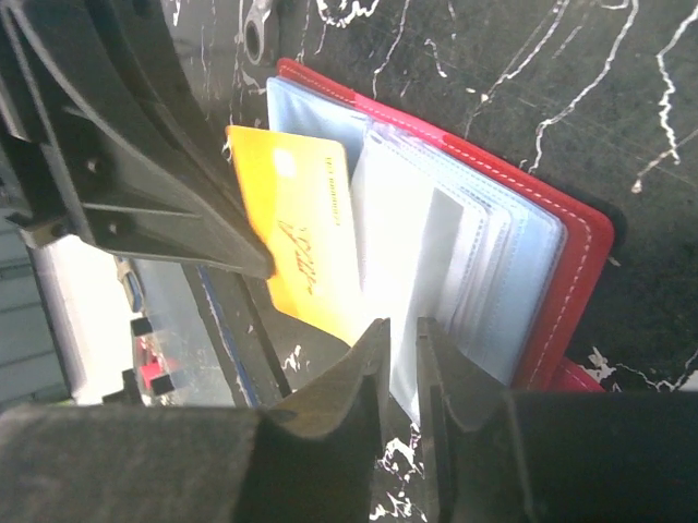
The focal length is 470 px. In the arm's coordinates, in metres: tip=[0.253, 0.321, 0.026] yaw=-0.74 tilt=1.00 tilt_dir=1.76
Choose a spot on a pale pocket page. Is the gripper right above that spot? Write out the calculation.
Pale pocket page: pixel (400, 234)
Spot straight below the gripper: (413, 323)
Offset right in the image ≈ -0.008 m
Offset up in the image ≈ 0.028 m
Image right, in the arm's axes = (cos(yaw), sin(yaw)) = (cos(-0.74), sin(-0.74)) = (0.738, -0.674)
Image up, in the arm's axes = (-sin(yaw), cos(yaw)) = (0.674, 0.738)
Move = offset right × image right + offset up × image up = -0.008 × (0.738, -0.674) + 0.028 × (0.674, 0.738) = (0.013, 0.026) m
New position = tip + move = (0.253, 0.321) + (0.013, 0.026) = (0.266, 0.347) m
Length of the move = √(0.013² + 0.026²) = 0.029 m
Lined up (within 0.02 m)? 0.029 ≥ 0.02, so no
